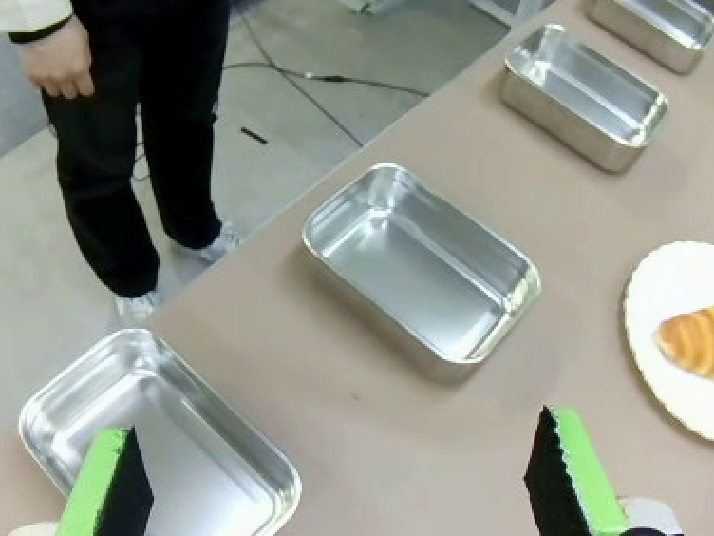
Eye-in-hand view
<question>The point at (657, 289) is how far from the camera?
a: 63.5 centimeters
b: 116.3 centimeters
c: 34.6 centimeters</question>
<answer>a</answer>
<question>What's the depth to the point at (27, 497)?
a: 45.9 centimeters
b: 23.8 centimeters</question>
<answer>a</answer>
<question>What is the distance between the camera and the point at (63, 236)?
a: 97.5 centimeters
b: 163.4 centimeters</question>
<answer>b</answer>
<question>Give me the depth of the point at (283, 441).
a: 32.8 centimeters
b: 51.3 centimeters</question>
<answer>b</answer>
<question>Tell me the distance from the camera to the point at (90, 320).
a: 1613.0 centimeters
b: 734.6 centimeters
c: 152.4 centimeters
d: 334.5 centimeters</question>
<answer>c</answer>
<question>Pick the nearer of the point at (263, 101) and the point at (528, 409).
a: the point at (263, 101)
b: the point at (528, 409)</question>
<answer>b</answer>
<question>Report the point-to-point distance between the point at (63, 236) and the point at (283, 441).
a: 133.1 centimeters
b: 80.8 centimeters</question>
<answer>a</answer>
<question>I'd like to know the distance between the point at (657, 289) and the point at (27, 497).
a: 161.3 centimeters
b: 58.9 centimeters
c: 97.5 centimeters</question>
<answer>b</answer>
